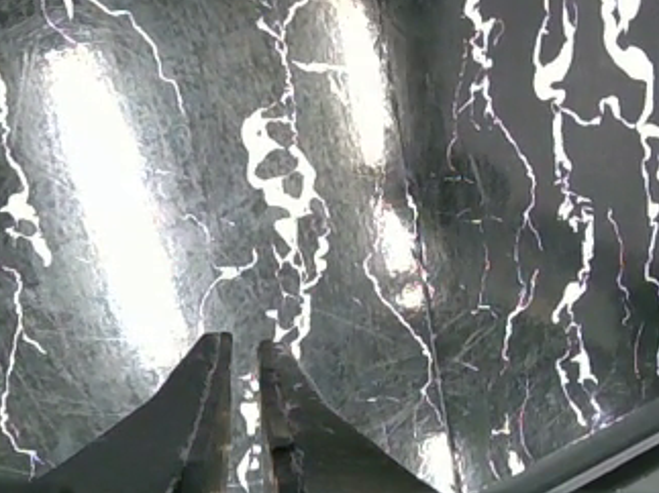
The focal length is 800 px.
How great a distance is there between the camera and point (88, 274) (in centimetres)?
27.0

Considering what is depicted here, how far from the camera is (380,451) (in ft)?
0.293

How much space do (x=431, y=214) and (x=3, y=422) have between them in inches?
7.20

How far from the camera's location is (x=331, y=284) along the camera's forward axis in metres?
0.316

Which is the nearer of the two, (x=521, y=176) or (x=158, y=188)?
(x=158, y=188)

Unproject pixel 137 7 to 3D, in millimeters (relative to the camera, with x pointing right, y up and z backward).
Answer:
(-63, 79, -257)

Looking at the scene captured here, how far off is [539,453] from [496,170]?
145mm

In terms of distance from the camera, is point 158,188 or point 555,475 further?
point 555,475

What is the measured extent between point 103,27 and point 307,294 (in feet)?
0.412

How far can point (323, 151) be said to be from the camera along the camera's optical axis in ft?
0.987

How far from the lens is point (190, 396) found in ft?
0.360

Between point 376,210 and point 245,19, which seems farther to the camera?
point 376,210

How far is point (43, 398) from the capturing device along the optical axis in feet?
0.895

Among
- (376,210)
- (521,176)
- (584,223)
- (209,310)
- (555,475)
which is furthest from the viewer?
(555,475)

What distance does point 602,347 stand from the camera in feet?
1.296

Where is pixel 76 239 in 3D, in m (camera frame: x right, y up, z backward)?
(-0.087, 0.002, -0.265)

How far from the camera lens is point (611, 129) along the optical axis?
0.364 meters

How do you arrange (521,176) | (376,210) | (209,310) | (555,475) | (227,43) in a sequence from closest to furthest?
(227,43) → (209,310) → (376,210) → (521,176) → (555,475)

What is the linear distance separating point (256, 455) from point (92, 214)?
0.396 ft

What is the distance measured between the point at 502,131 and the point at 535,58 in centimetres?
3.3

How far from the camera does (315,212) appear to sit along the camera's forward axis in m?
0.305

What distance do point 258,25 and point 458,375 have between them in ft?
0.579

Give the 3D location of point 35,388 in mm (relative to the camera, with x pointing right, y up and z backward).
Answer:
(-103, -50, -270)
